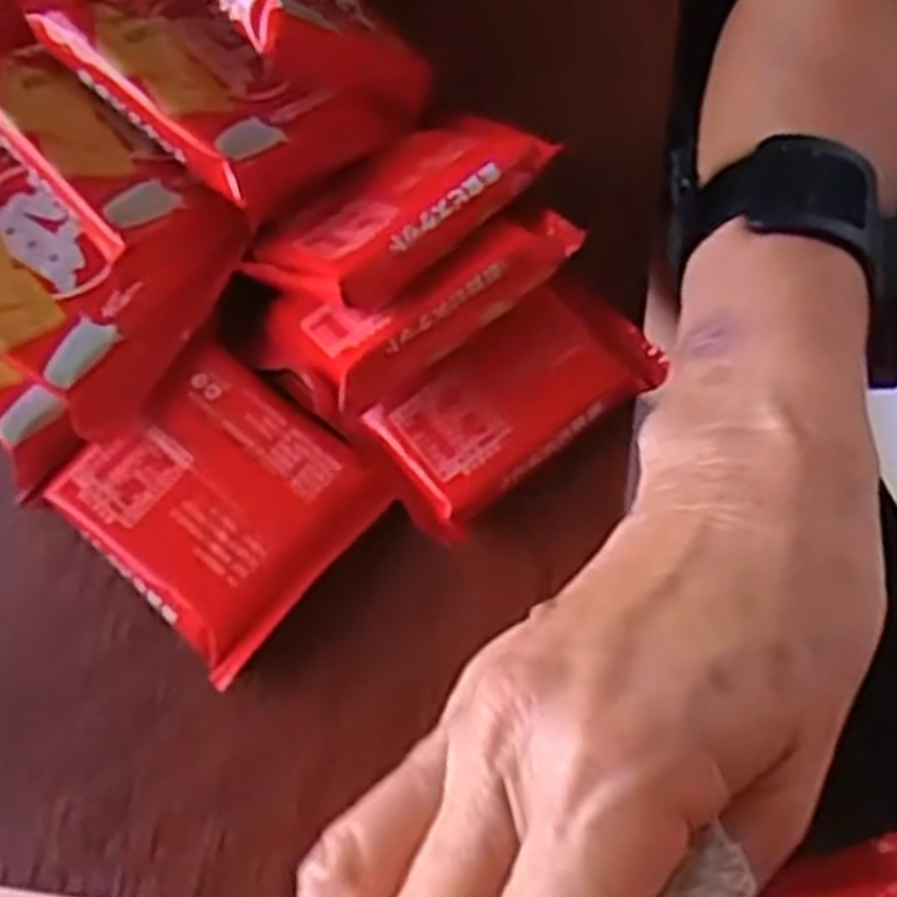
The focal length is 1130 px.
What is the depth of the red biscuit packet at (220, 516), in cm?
34.7
